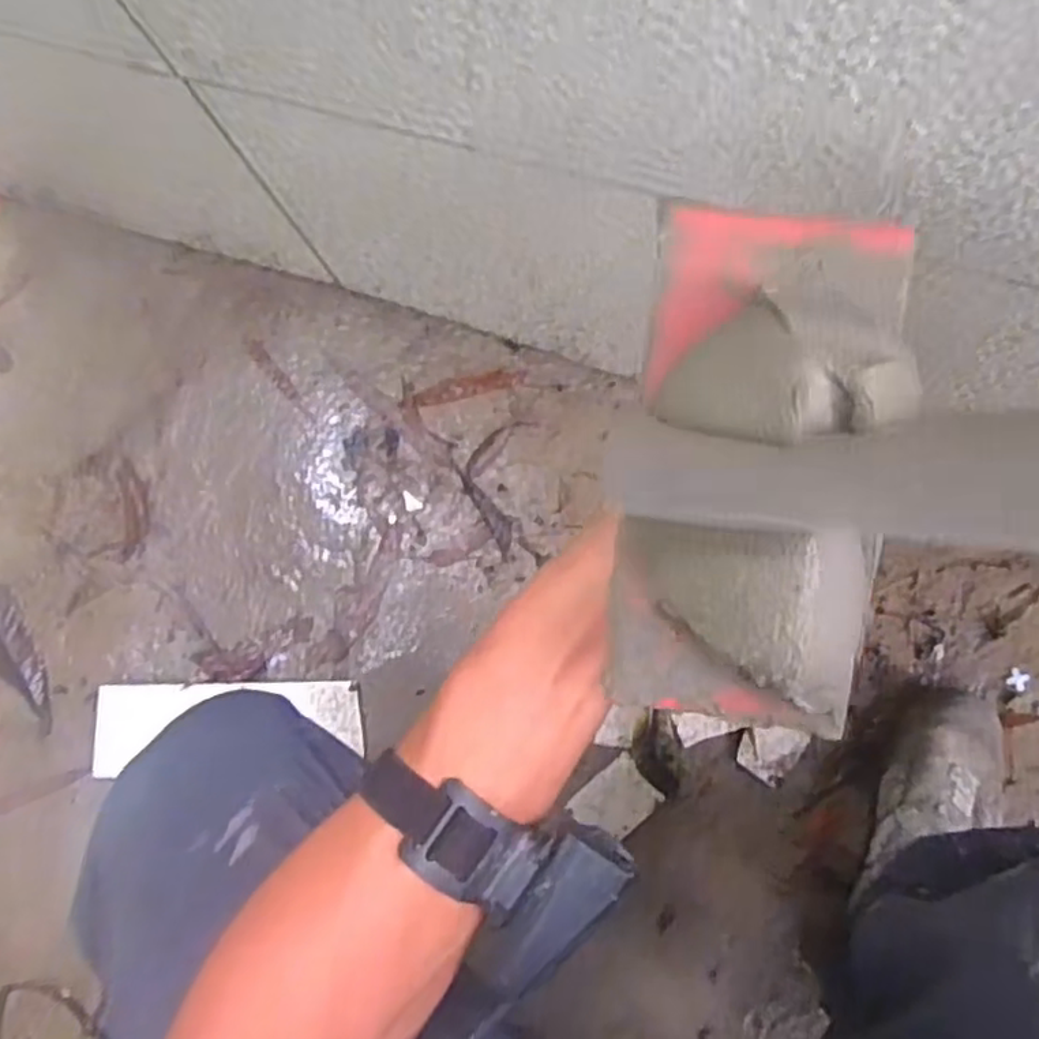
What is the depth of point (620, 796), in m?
0.673
